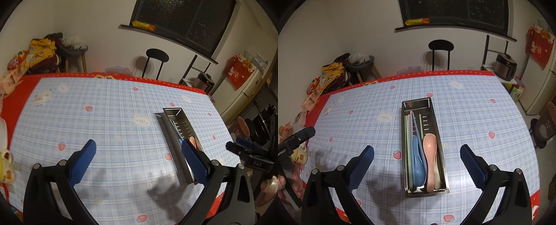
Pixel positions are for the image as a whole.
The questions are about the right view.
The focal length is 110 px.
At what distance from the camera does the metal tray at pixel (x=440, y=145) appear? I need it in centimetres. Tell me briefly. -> Around 24.9 cm.
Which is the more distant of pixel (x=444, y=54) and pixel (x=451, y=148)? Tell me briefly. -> Probably pixel (x=444, y=54).
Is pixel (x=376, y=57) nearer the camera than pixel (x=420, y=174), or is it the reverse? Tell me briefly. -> Looks like pixel (x=420, y=174).
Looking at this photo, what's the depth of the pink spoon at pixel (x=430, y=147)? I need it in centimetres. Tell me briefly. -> Roughly 25.7 cm from the viewpoint.
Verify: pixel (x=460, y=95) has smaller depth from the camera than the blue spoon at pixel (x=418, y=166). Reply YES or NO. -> NO.
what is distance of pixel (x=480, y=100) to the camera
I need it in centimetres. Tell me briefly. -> Close to 36.5 cm.
